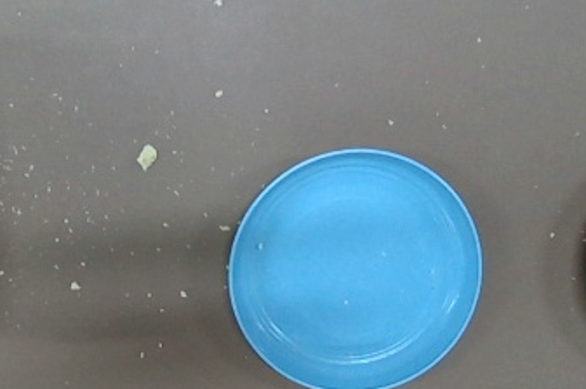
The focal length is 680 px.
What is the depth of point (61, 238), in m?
0.546
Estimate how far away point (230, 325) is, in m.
0.558
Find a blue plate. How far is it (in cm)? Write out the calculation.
Pixel: (355, 254)
Endpoints: (230, 271), (480, 271)
Size in pixels = 480 - 230 = 250 px
True size ≈ 19.7 cm
Distance from the camera = focal length * true size / size in pixels = 680 * 19.7 / 250 = 53.6 cm
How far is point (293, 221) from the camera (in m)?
0.537
